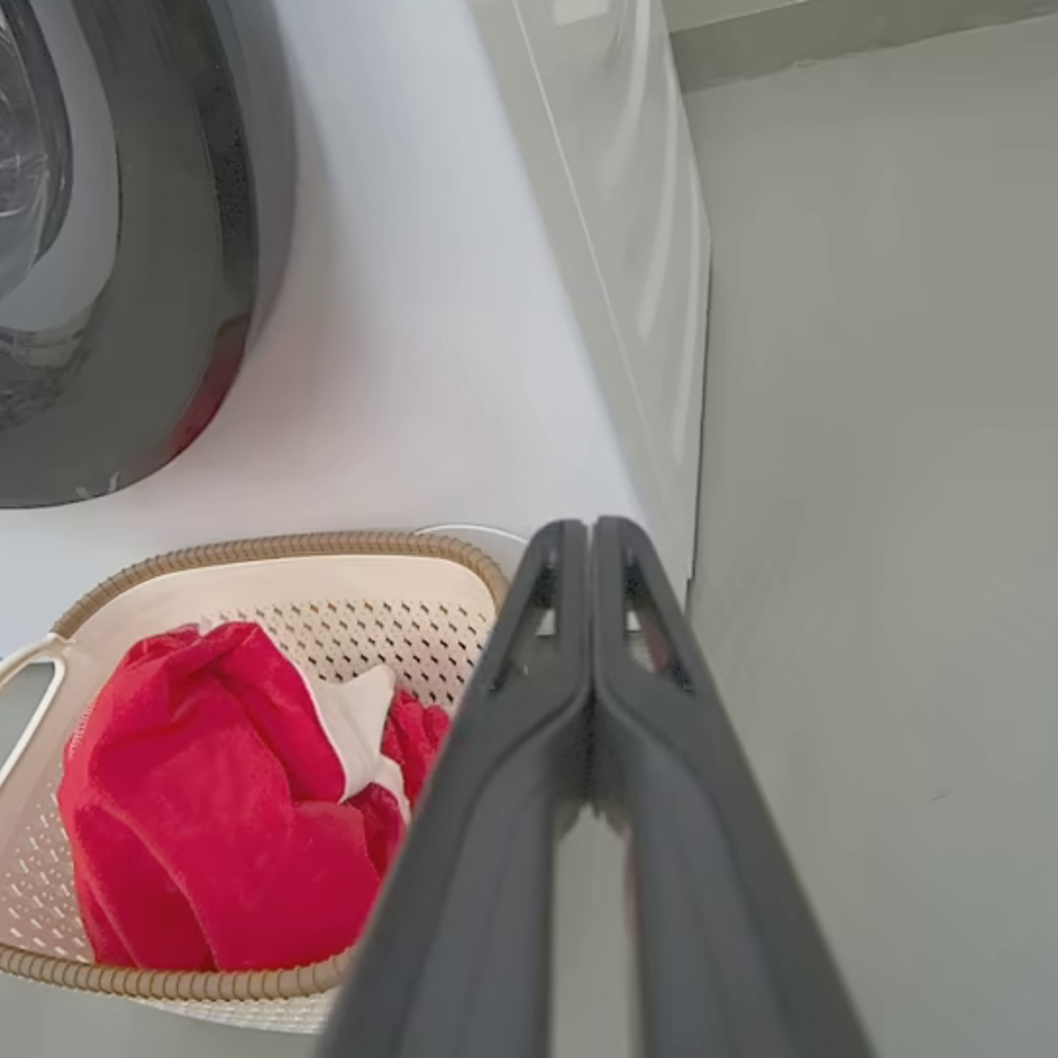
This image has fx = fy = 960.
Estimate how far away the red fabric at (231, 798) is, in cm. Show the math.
Real size ≈ 12.1 cm
Edge pixels: (66, 830), (342, 778)
Size in the image = √((342 − 66)² + (830 − 778)²) = 281 px
Distance from the camera = focal length × real size ÷ size in the image = 960 × 12.1 ÷ 281 = 41.3 cm
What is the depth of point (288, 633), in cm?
59.1
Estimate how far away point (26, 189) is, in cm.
43.0
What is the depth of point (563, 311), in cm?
41.5
